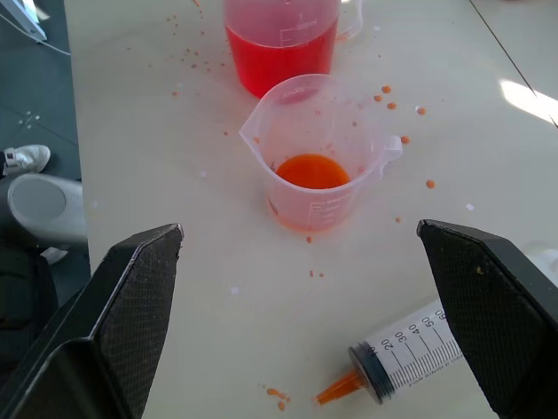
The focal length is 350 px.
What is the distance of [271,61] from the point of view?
10.29 inches

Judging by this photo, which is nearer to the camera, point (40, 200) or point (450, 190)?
point (450, 190)

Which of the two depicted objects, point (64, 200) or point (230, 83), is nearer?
point (230, 83)

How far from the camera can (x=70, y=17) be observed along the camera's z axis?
36.6 centimetres

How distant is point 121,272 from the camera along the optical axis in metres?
0.07

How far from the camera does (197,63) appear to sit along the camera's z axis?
33.4 centimetres

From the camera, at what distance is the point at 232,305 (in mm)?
250

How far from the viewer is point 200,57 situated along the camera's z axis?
0.34 metres

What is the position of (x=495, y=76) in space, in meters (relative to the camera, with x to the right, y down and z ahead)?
(0.195, -0.119, 0.314)

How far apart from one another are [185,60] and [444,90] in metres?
0.24

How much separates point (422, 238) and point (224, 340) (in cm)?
18.2

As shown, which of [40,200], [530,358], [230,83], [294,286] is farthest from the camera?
[40,200]

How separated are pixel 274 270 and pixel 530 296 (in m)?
0.20

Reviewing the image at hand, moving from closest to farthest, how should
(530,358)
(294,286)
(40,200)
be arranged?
(530,358), (294,286), (40,200)

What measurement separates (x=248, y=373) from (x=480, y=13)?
38.5cm

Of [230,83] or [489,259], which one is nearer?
[489,259]

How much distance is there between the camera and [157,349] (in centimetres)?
7.8

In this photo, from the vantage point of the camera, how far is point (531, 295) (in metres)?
0.06

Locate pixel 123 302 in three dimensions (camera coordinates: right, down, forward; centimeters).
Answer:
(-2.9, 1.7, 6.4)

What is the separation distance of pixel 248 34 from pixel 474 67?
212 millimetres

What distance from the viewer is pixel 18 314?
1.141ft

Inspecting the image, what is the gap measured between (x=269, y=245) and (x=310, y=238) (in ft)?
0.10

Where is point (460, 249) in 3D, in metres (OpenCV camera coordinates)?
(0.043, 0.009, 0.082)
